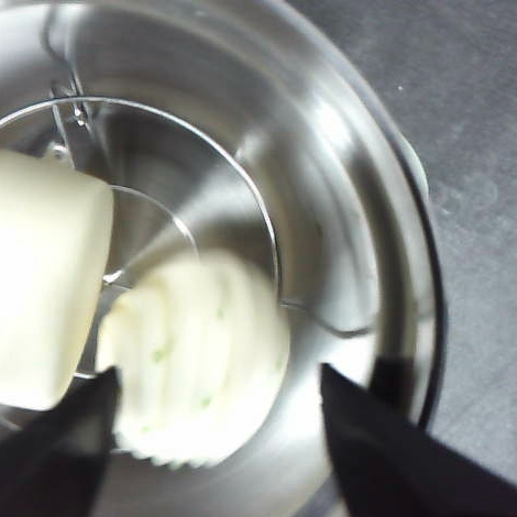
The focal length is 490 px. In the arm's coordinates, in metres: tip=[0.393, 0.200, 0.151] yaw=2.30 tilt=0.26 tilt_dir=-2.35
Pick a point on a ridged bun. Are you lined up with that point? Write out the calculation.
Ridged bun: pixel (199, 358)
Where the gripper would land: (221, 381)
Gap right in the picture ≈ -0.006 m
Gap up in the picture ≈ 0.007 m
Picture right, in the arm's axes = (cos(yaw), sin(yaw)) = (cos(2.30), sin(2.30)) = (-0.666, 0.746)
Picture up, in the arm's axes = (-sin(yaw), cos(yaw)) = (-0.746, -0.666)
Move = gap right * picture right + gap up * picture up = -0.006 * (-0.666, 0.746) + 0.007 * (-0.746, -0.666) = (-0.001, -0.009) m
Target = tip + move = (0.393, 0.200) + (-0.001, -0.009) = (0.392, 0.191) m
Length of the move = sqrt((-0.001)^2 + (-0.009)^2) = 0.009 m
Lined up (within 0.02 m)? 0.009 < 0.02, so yes
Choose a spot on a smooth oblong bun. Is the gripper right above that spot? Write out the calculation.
Smooth oblong bun: pixel (4, 292)
Where the gripper would land: (221, 381)
Gap right in the picture ≈ -0.049 m
Gap up in the picture ≈ 0.023 m
Picture right, in the arm's axes = (cos(yaw), sin(yaw)) = (cos(2.30), sin(2.30)) = (-0.666, 0.746)
Picture up, in the arm's axes = (-sin(yaw), cos(yaw)) = (-0.746, -0.666)
Move = gap right * picture right + gap up * picture up = -0.049 * (-0.666, 0.746) + 0.023 * (-0.746, -0.666) = (0.015, -0.052) m
Target = tip + move = (0.393, 0.200) + (0.015, -0.052) = (0.408, 0.148) m
Length of the move = sqrt(0.015^2 + (-0.052)^2) = 0.054 m
Lined up (within 0.02 m)? 0.054 >= 0.02, so no
